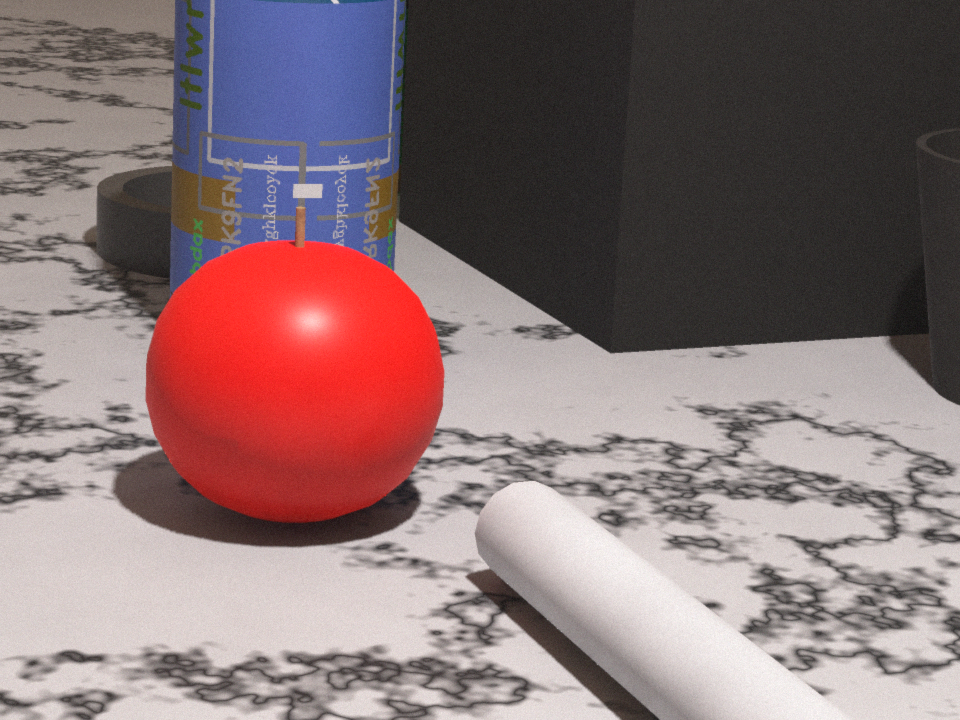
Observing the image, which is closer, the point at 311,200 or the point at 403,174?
the point at 311,200

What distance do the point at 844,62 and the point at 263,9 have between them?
0.656 ft

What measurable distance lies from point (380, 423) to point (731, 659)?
0.462 ft

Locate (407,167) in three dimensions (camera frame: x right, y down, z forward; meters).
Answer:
(-0.029, -0.077, 0.971)

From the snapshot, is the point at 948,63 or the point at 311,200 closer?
the point at 311,200

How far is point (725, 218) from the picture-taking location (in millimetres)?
810

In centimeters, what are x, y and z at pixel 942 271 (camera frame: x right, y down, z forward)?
(14.5, -2.8, 76.0)

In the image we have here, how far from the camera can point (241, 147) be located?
75.9 cm

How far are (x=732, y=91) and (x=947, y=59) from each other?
8.3 centimetres

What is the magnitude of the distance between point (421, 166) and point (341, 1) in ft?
0.69

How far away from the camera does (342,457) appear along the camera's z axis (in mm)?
601

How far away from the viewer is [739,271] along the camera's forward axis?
2.682 feet

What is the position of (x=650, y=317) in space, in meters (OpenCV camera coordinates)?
(0.057, -0.014, 0.809)

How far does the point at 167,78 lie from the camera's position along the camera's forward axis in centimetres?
128.9

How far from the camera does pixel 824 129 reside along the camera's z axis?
815 millimetres

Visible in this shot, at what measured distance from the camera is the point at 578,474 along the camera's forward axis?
26.86 inches

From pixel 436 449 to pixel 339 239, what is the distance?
10.3cm

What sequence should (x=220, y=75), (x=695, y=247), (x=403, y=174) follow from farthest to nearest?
1. (x=403, y=174)
2. (x=695, y=247)
3. (x=220, y=75)

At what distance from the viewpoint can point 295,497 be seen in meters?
0.61

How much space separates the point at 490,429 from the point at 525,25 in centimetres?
19.6

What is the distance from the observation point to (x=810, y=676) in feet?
1.81

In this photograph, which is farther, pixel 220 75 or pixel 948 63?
pixel 948 63

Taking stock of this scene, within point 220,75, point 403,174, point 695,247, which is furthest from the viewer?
point 403,174
